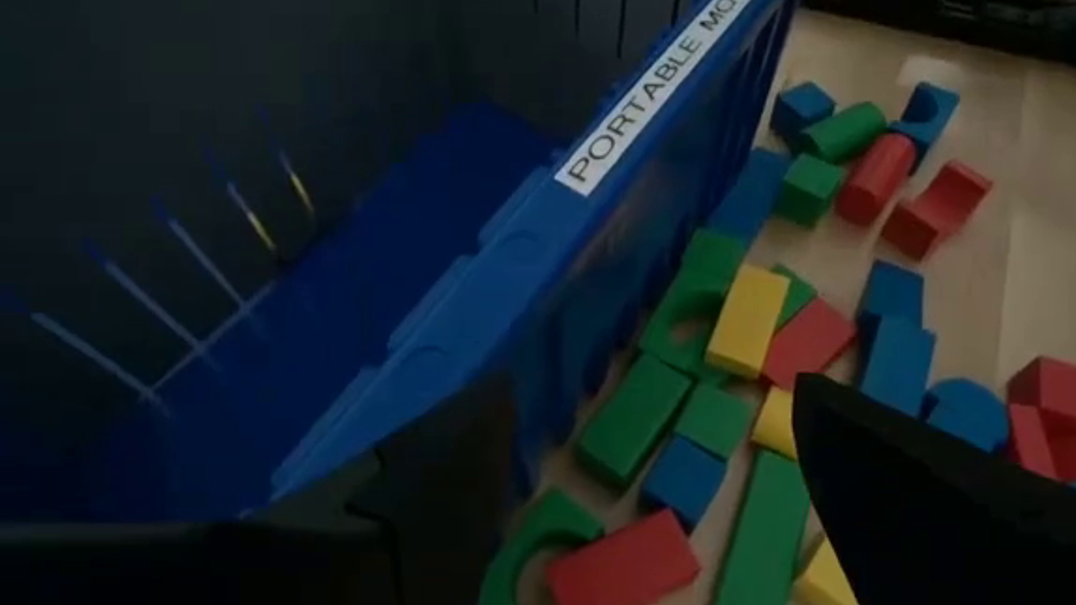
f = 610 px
If the small yellow block near (743, 330) were dragged vertically to the bottom of the photo, would the bottom-right quarter contain it?
yes
Suppose the red block near (814, 336) gets flicked horizontally so it crosses the whole picture before leaving. Does it go right or left?
left
Were the small yellow block near (743, 330) exchanged with an item placed at the very middle of the picture, in which direction, left or right, would the item be carried?
right
